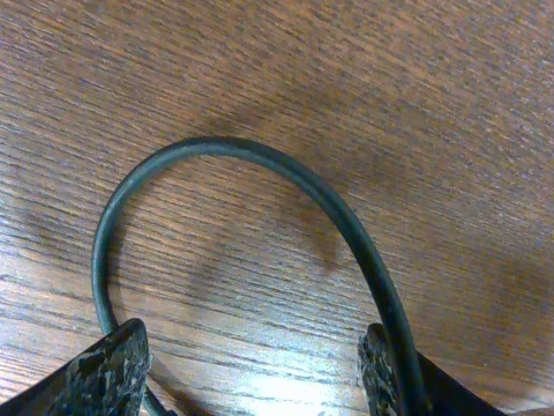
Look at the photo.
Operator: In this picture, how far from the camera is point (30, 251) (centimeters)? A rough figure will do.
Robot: 10 cm
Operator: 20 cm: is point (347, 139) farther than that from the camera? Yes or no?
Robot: no
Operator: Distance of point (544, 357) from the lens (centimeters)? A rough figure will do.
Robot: 13 cm
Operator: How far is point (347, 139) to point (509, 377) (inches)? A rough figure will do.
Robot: 4 in
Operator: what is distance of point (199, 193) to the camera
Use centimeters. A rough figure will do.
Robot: 10 cm
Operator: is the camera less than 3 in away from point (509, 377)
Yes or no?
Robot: no
